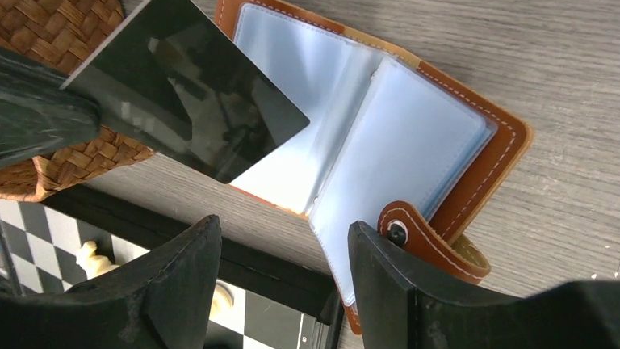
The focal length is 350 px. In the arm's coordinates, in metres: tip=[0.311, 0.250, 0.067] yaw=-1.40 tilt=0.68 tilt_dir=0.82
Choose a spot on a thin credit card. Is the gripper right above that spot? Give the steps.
Thin credit card: pixel (181, 90)
Going straight down, the gripper lands at: (317, 194)
Gap right in the image ≈ -0.027 m
Gap up in the image ≈ 0.056 m
Image right, in the arm's axes = (cos(yaw), sin(yaw)) = (cos(-1.40), sin(-1.40)) = (0.170, -0.985)
Image up, in the arm's axes = (-sin(yaw), cos(yaw)) = (0.985, 0.170)
Move = gap right × image right + gap up × image up = -0.027 × (0.170, -0.985) + 0.056 × (0.985, 0.170) = (0.051, 0.036) m
Goal = tip + move = (0.311, 0.250) + (0.051, 0.036) = (0.362, 0.286) m
Length of the move = √(0.051² + 0.036²) = 0.062 m
Lined up (within 0.02 m)? 0.062 ≥ 0.02, so no
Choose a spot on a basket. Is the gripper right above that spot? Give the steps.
Basket: pixel (52, 24)
Going straight down, the gripper lands at: (317, 194)
Gap right in the image ≈ -0.127 m
Gap up in the image ≈ 0.082 m
Image right, in the arm's axes = (cos(yaw), sin(yaw)) = (cos(-1.40), sin(-1.40)) = (0.170, -0.985)
Image up, in the arm's axes = (-sin(yaw), cos(yaw)) = (0.985, 0.170)
Move = gap right × image right + gap up × image up = -0.127 × (0.170, -0.985) + 0.082 × (0.985, 0.170) = (0.059, 0.139) m
Goal = tip + move = (0.311, 0.250) + (0.059, 0.139) = (0.370, 0.389) m
Length of the move = √(0.059² + 0.139²) = 0.151 m
Lined up (within 0.02 m)? 0.151 ≥ 0.02, so no
